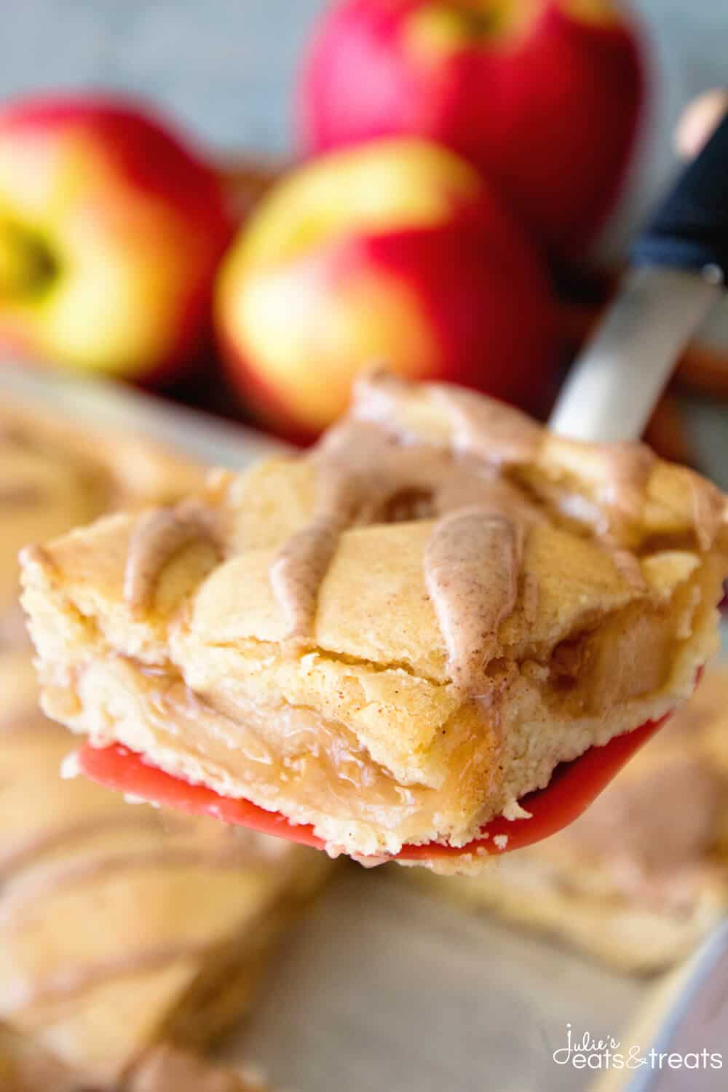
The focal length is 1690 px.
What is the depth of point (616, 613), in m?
0.256
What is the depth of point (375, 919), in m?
0.374
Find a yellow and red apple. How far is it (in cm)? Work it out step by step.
Pixel: (382, 285)
Edges: (215, 301), (542, 268)
Size in the image = sqrt((542 - 215)^2 + (301 - 268)^2) = 329 px
Physical size ≈ 7.5 cm
Depth = focal length * physical size / size in the image = 1690 * 7.5 / 329 = 38.5 cm
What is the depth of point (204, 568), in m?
0.268
